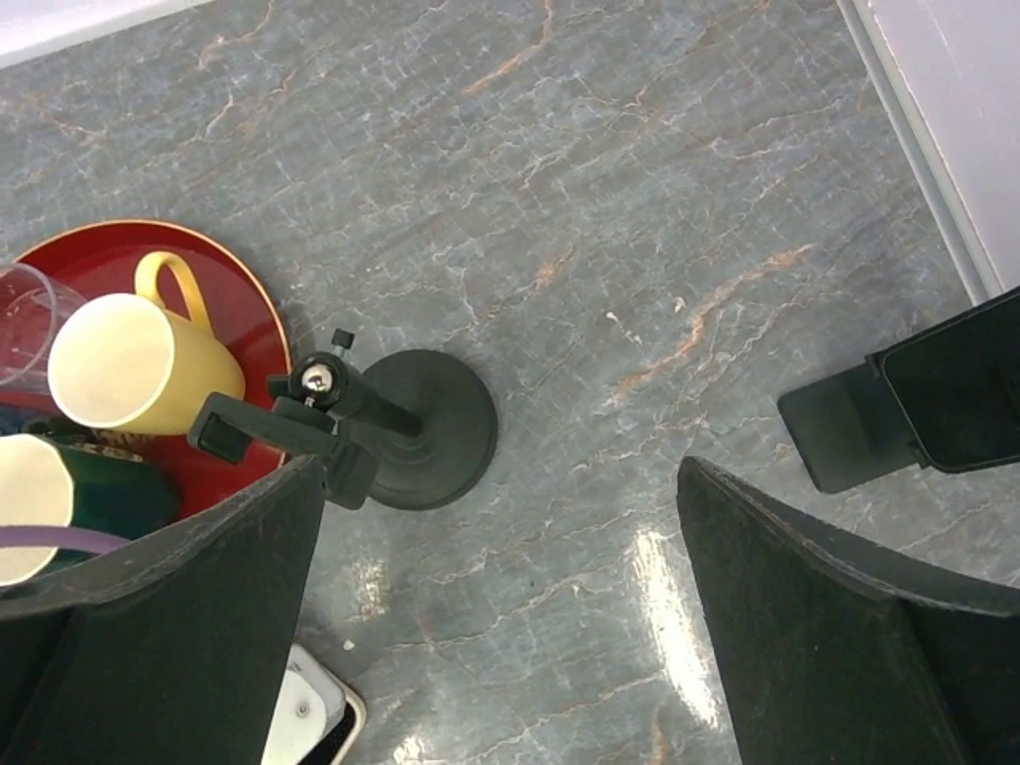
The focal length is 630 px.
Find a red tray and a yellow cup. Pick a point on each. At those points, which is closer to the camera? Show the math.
Red tray: pixel (93, 258), depth: about 49.5 cm
Yellow cup: pixel (136, 367), depth: about 36.3 cm
Depths: 36.3 < 49.5
Closer: yellow cup
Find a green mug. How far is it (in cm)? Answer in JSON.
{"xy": [61, 478], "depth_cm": 34.0}
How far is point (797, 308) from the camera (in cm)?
42.5
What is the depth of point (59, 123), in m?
0.537
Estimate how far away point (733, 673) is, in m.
0.114
